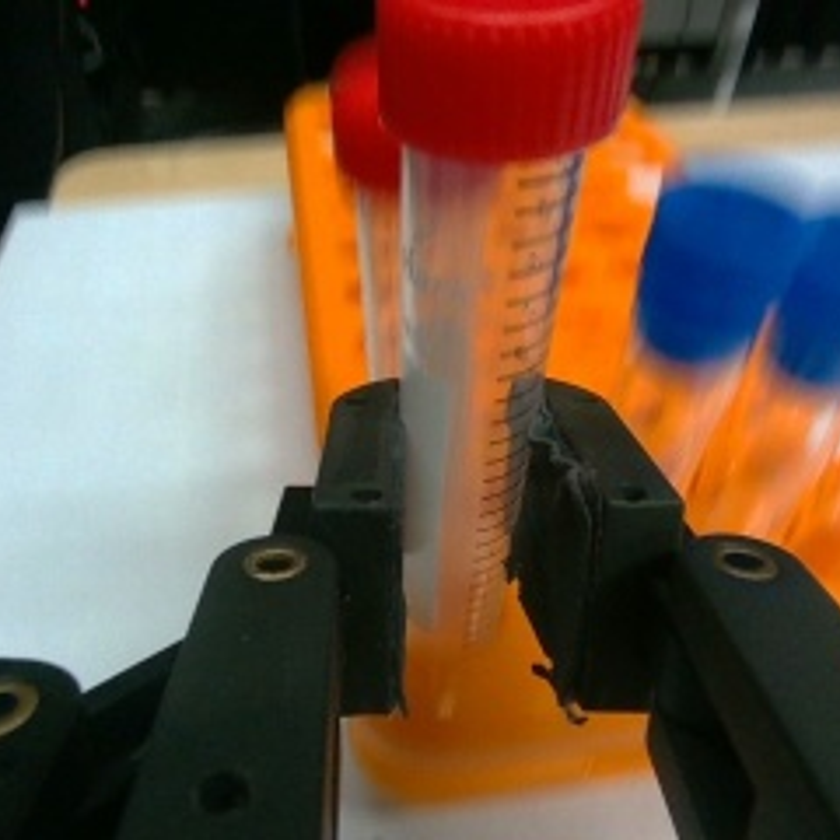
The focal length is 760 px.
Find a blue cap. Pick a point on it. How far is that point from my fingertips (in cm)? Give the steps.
Where the fingertips would meet: pixel (456, 471), depth: about 11.4 cm
Blue cap: pixel (722, 246), depth: about 7.6 cm
Forward = object depth - fingertip depth = 7.6 - 11.4 = -3.8 cm
Right of the fingertips: about 2.4 cm
Down from the fingertips: about -2.5 cm
Distance = sqrt(forward^2 + right^2 + down^2) = sqrt((-3.8)^2 + 2.4^2 + (-2.5)^2) = 5.1 cm
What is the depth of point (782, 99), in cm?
195.8
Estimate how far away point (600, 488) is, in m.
0.077
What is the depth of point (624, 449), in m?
0.085
